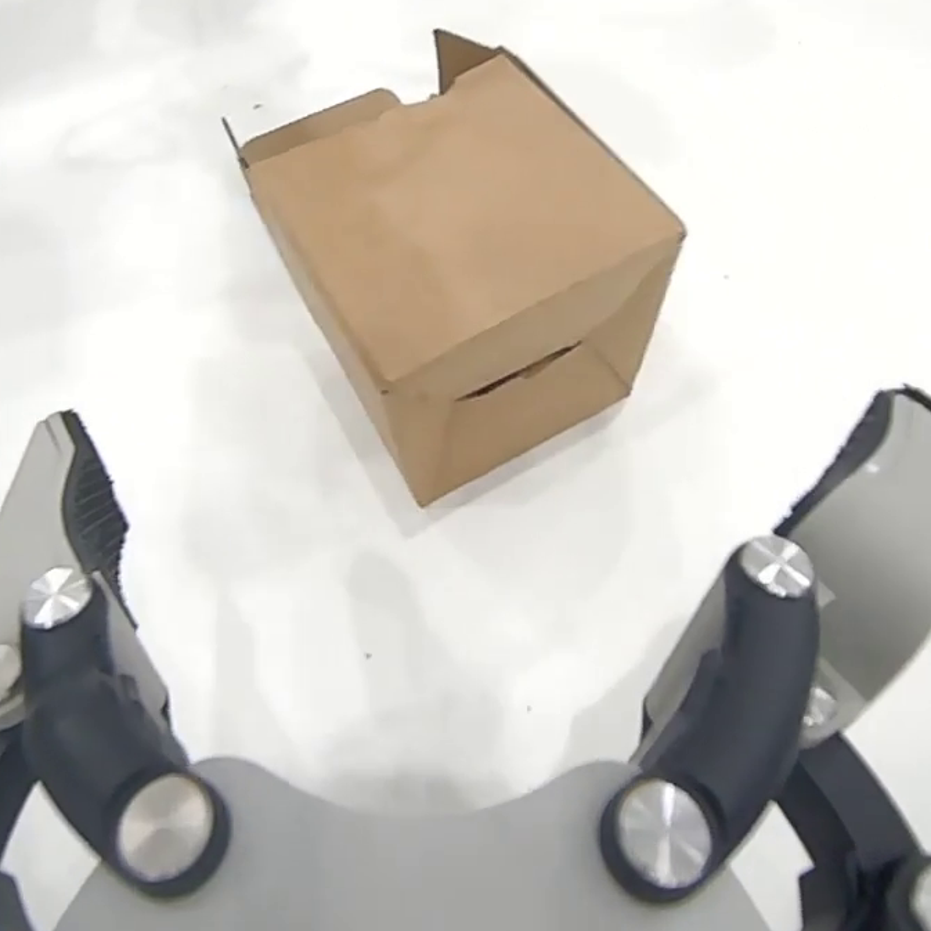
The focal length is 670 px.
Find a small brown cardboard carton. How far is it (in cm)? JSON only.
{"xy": [482, 266], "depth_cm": 15.9}
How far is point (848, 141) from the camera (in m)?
0.272
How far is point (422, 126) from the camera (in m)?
0.182
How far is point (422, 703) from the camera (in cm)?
18.4
